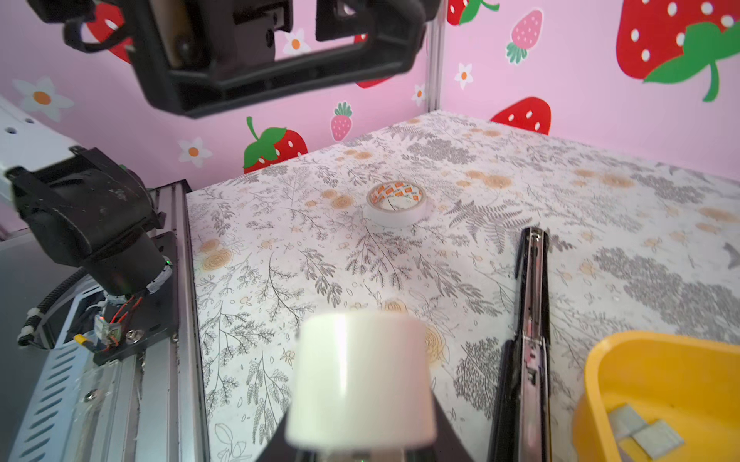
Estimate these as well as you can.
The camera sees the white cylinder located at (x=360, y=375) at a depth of 6.1 centimetres.
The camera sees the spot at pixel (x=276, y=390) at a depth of 22.1 centimetres.
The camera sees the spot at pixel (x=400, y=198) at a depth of 43.7 centimetres.
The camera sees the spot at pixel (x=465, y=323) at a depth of 25.0 centimetres.
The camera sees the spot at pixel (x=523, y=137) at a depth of 57.3 centimetres.
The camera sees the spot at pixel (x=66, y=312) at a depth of 31.1 centimetres.
